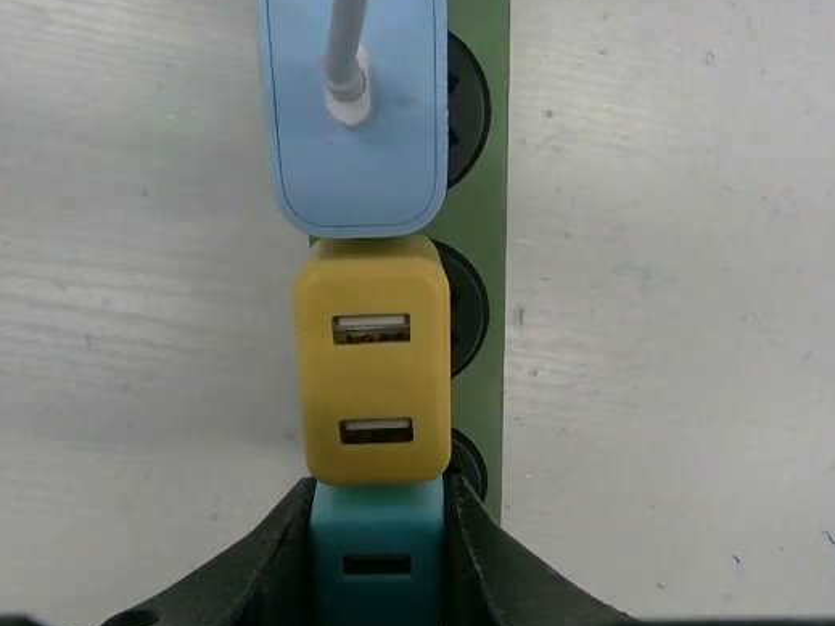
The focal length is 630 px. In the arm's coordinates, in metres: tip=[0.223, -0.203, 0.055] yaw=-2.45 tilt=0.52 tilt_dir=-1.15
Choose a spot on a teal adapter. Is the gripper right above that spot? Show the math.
Teal adapter: pixel (375, 536)
Where the gripper would land: (385, 485)
Offset right in the image: about -0.006 m
Offset up in the image: about 0.010 m, ignoring height (the point only appears below the landing spot because of the viewpoint)
Image right, in the arm's axes = (cos(yaw), sin(yaw)) = (cos(-2.45), sin(-2.45)) = (-0.770, -0.638)
Image up, in the arm's axes = (-sin(yaw), cos(yaw)) = (0.638, -0.770)
Move = offset right * image right + offset up * image up = -0.006 * (-0.770, -0.638) + 0.010 * (0.638, -0.770) = (0.011, -0.004) m
Target = tip + move = (0.223, -0.203) + (0.011, -0.004) = (0.234, -0.207) m
Length of the move = sqrt(0.011^2 + (-0.004)^2) = 0.012 m
Lined up (within 0.02 m)? 0.012 < 0.02, so yes
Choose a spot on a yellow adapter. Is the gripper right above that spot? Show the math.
Yellow adapter: pixel (369, 296)
Where the gripper would land: (385, 485)
Offset right in the image: about -0.006 m
Offset up in the image: about 0.053 m
Image right, in the arm's axes = (cos(yaw), sin(yaw)) = (cos(-2.45), sin(-2.45)) = (-0.770, -0.638)
Image up, in the arm's axes = (-sin(yaw), cos(yaw)) = (0.638, -0.770)
Move = offset right * image right + offset up * image up = -0.006 * (-0.770, -0.638) + 0.053 * (0.638, -0.770) = (0.038, -0.037) m
Target = tip + move = (0.223, -0.203) + (0.038, -0.037) = (0.261, -0.240) m
Length of the move = sqrt(0.038^2 + (-0.037)^2) = 0.053 m
Lined up (within 0.02 m)? 0.053 >= 0.02, so no
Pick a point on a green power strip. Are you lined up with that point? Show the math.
Green power strip: pixel (468, 224)
Where the gripper would land: (385, 485)
Offset right in the image: about 0.020 m
Offset up in the image: about 0.059 m
Image right, in the arm's axes = (cos(yaw), sin(yaw)) = (cos(-2.45), sin(-2.45)) = (-0.770, -0.638)
Image up, in the arm's axes = (-sin(yaw), cos(yaw)) = (0.638, -0.770)
Move = offset right * image right + offset up * image up = 0.020 * (-0.770, -0.638) + 0.059 * (0.638, -0.770) = (0.022, -0.058) m
Target = tip + move = (0.223, -0.203) + (0.022, -0.058) = (0.245, -0.261) m
Length of the move = sqrt(0.022^2 + (-0.058)^2) = 0.062 m
Lined up (within 0.02 m)? 0.062 >= 0.02, so no
